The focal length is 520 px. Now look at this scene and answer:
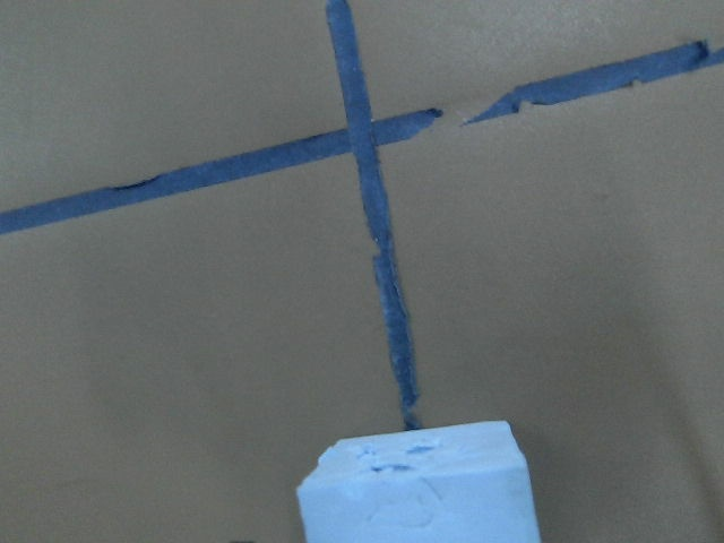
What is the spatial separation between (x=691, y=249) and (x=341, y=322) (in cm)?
12.7

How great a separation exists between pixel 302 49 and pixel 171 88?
59 mm

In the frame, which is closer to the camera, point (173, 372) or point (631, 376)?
point (631, 376)

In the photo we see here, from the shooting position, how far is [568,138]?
192 mm

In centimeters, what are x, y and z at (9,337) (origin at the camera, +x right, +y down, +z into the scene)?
(-15.3, 2.9, 22.6)

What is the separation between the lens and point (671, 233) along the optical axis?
18.3 centimetres

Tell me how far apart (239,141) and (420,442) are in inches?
5.38

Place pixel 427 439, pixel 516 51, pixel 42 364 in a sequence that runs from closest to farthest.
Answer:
pixel 427 439 → pixel 516 51 → pixel 42 364

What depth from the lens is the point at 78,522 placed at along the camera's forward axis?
0.21m

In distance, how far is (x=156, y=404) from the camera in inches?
8.32

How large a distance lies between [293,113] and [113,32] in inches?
3.69

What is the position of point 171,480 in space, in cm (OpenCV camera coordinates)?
(-7.6, 8.3, 20.7)

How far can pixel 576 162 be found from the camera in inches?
7.52

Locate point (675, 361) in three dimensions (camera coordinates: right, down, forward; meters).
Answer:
(0.107, 0.032, 0.180)

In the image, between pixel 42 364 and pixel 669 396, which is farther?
pixel 42 364

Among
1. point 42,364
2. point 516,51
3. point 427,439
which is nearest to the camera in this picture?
point 427,439

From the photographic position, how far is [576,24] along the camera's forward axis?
19.5cm

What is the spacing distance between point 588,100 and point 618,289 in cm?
7.0

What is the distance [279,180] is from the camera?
0.690 ft

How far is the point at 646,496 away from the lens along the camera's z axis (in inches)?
6.98

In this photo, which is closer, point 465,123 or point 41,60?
point 465,123

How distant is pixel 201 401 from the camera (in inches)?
8.19

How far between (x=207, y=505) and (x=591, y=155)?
19.6 cm
